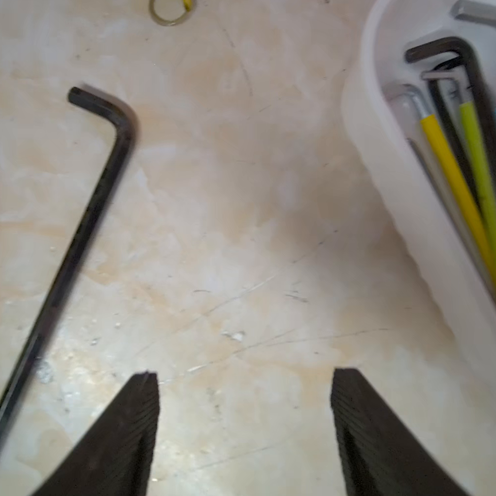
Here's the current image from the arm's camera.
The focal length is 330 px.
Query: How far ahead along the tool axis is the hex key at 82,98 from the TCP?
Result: Roughly 15.0 centimeters.
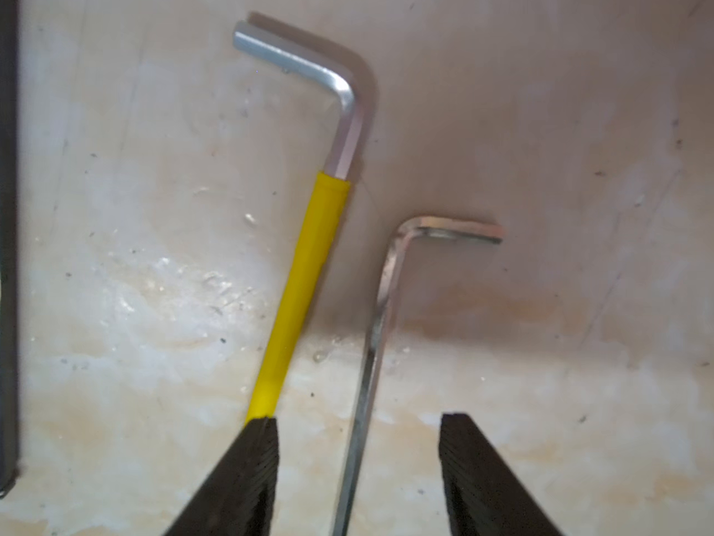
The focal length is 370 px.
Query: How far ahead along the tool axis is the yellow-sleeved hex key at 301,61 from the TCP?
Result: Roughly 4.3 centimeters.
